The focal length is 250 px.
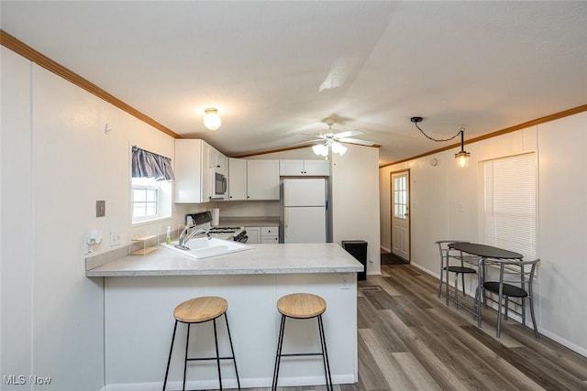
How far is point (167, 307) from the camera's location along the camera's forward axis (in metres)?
1.85

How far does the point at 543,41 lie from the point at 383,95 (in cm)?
108

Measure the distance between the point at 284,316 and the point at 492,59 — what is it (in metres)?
2.14

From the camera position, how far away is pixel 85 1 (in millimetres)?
983

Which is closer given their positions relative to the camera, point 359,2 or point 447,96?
point 359,2

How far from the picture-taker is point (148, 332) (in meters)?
1.84

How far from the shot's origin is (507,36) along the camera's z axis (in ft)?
4.39

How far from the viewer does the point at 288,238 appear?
423cm

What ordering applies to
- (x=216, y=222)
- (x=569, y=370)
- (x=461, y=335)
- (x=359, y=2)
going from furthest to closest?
(x=216, y=222), (x=461, y=335), (x=569, y=370), (x=359, y=2)

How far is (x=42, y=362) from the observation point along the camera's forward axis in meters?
1.35

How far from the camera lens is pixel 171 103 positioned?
2.07 meters

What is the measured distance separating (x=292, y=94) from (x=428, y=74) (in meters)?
1.07

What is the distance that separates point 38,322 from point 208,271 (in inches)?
34.6

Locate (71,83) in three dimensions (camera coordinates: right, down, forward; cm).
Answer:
(-137, -69, 153)

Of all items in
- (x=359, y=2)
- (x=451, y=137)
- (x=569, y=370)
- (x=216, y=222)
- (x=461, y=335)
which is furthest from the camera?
(x=216, y=222)

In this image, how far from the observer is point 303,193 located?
4.28 metres

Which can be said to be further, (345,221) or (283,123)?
(345,221)

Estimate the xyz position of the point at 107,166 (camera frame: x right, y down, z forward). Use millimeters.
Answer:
(-1388, -219, 1855)

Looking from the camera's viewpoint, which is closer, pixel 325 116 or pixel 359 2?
pixel 359 2

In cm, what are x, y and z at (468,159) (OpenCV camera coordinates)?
(250, -51, 355)

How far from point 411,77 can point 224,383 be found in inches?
107

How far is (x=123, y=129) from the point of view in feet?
6.68

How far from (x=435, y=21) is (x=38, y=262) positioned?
8.00 feet
